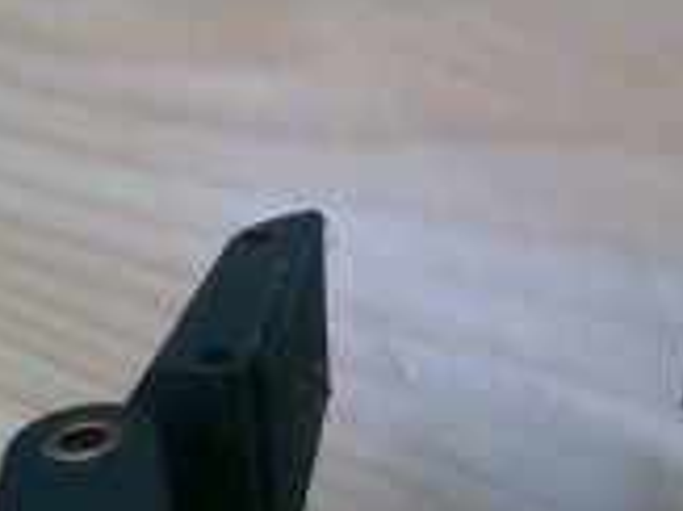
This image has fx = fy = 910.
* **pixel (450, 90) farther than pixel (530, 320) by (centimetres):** 2.6
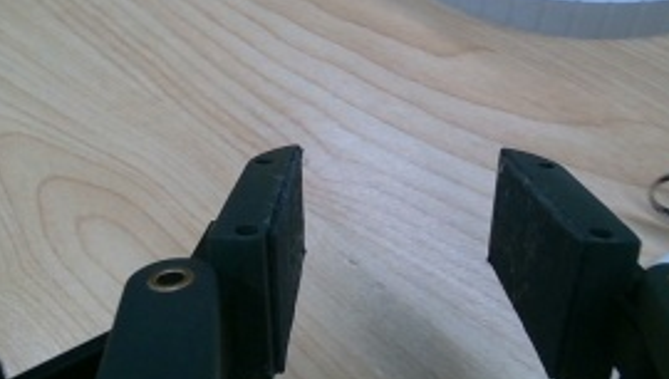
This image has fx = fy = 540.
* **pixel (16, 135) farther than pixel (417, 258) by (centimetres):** 3.9
